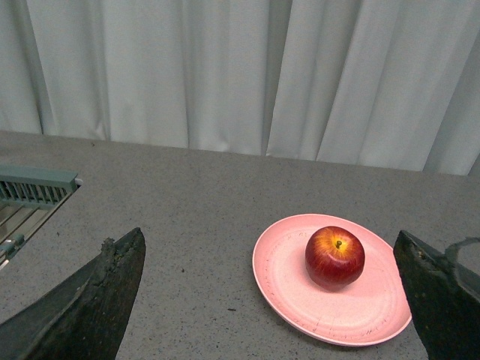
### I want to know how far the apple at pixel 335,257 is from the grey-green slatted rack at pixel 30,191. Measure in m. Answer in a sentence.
The apple at pixel 335,257 and the grey-green slatted rack at pixel 30,191 are 0.647 m apart.

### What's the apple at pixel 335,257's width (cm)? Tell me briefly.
The apple at pixel 335,257 is approximately 8.0 cm in width.

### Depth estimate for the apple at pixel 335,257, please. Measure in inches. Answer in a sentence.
The distance from the camera to the apple at pixel 335,257 is 15.0 in.

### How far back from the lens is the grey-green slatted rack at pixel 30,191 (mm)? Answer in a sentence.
In this image, the depth of the grey-green slatted rack at pixel 30,191 is roughly 652 mm.

